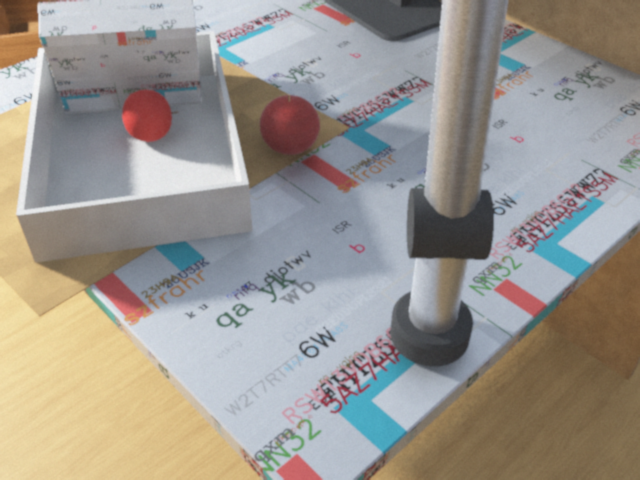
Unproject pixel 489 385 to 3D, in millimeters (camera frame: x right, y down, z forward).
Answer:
(353, 303, 1497)

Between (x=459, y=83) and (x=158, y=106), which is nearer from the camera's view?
(x=459, y=83)

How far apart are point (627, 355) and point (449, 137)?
1.077 meters

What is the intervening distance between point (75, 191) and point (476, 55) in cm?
59.3

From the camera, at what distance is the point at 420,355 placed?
28.78 inches

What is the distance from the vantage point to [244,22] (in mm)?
1290

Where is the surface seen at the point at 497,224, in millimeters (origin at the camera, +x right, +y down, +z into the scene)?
(223, -19, 902)

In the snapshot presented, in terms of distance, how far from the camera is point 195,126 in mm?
1048

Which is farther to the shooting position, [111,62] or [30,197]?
[111,62]

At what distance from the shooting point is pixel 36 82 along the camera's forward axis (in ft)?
3.278

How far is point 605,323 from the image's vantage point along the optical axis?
4.844ft

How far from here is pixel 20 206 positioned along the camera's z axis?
809 millimetres

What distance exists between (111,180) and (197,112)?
7.36 inches

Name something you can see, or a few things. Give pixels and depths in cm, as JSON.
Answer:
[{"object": "box", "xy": [120, 51], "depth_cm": 96.2}]

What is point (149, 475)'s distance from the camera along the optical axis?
135.0cm

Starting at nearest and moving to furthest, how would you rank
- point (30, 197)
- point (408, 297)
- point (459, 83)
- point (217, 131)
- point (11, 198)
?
point (459, 83), point (408, 297), point (30, 197), point (11, 198), point (217, 131)

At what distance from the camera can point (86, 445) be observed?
1.395 metres

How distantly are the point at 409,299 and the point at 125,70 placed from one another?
0.525 meters
